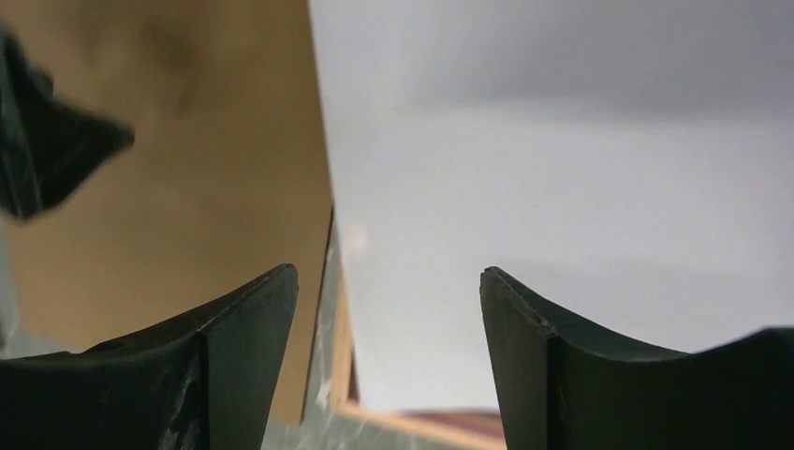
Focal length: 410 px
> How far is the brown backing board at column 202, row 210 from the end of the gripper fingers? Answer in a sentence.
Distance from the claw tips to the brown backing board at column 202, row 210 is estimated at 230 millimeters.
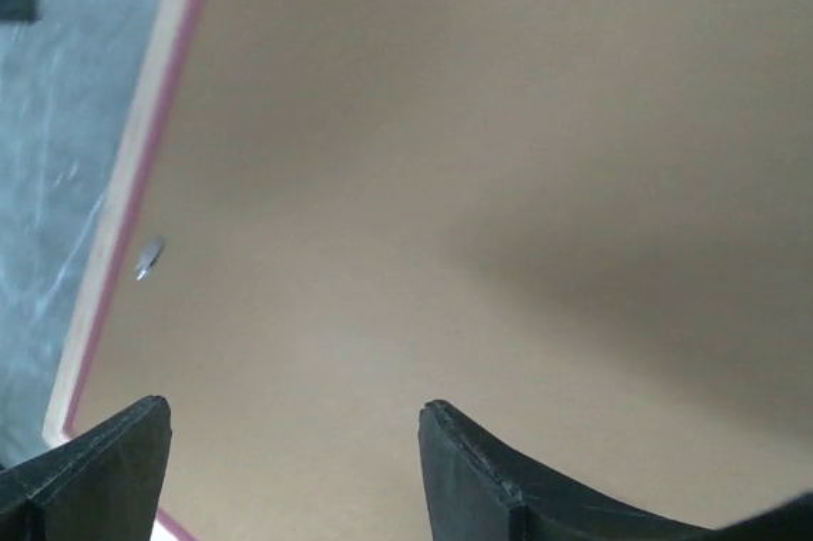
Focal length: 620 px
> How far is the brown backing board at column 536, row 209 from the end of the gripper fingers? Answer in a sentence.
Distance from the claw tips to the brown backing board at column 536, row 209 is estimated at 121 millimeters.
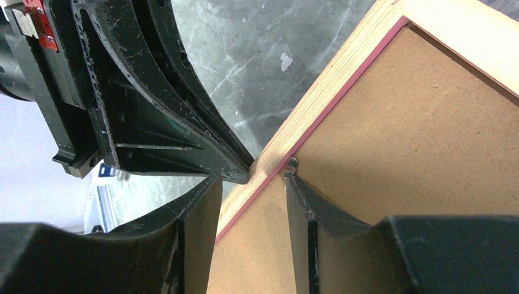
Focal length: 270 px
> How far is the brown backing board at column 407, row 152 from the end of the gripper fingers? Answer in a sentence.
Distance from the claw tips to the brown backing board at column 407, row 152 is estimated at 78 millimeters.
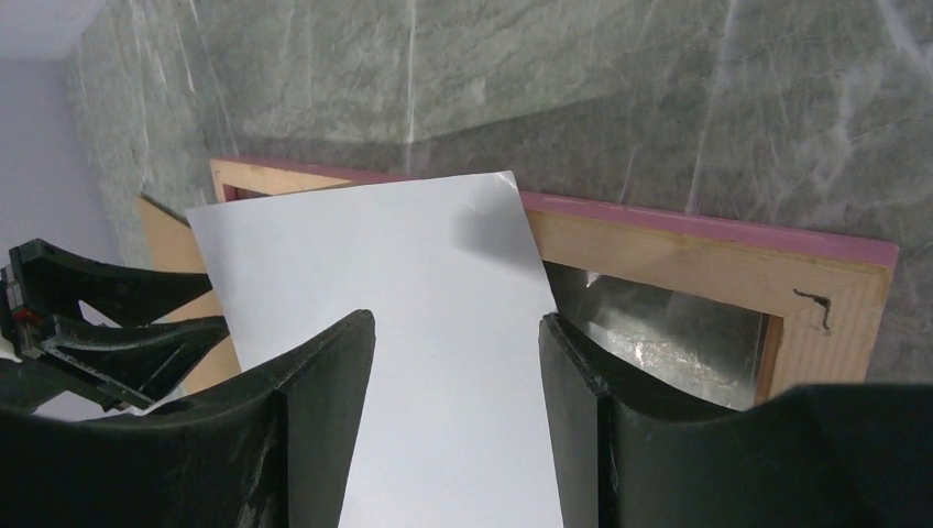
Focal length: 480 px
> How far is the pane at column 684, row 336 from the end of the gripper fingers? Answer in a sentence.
Distance from the claw tips to the pane at column 684, row 336 is estimated at 68 millimeters.
